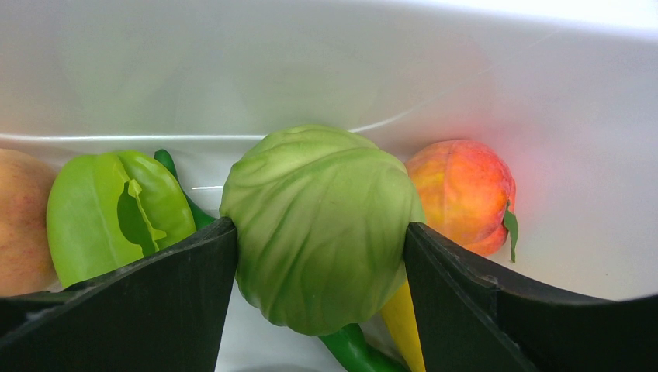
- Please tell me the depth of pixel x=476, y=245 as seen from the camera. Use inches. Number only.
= 7.3
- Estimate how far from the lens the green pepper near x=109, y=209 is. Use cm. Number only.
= 13.6
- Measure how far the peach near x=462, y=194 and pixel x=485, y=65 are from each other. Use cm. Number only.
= 6.8
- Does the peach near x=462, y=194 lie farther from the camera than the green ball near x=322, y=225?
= Yes.
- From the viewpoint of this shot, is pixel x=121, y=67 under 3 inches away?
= No.
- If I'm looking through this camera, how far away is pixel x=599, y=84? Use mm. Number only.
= 140
